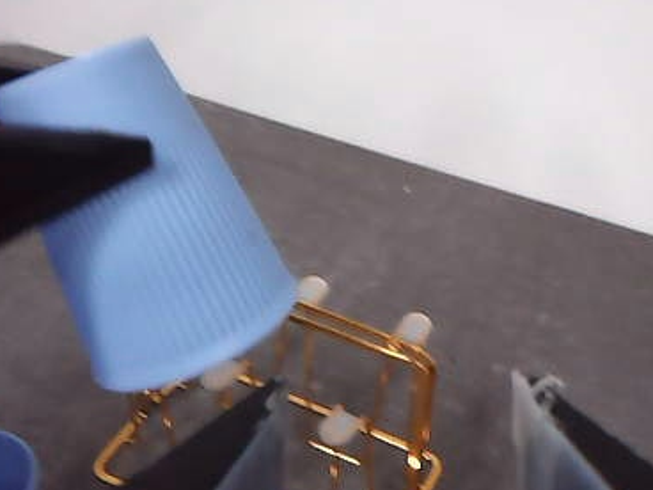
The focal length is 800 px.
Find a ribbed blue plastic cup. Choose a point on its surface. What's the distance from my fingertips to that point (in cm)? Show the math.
Where the fingertips would meet: at (416, 398), depth ≈ 13.4 cm
Ribbed blue plastic cup: at (176, 281), depth ≈ 24.6 cm
Forward = object depth - fingertip depth = 24.6 - 13.4 = 11.2 cm
Right of the fingertips ≈ -7.4 cm
Down from the fingertips ≈ -1.4 cm
Total distance = √(forward² + right² + down²) = √(11.2² + (-7.4)² + (-1.4)²) = 13.5 cm
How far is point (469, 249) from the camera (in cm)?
82.1
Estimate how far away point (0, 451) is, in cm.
47.3
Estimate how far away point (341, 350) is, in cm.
69.4
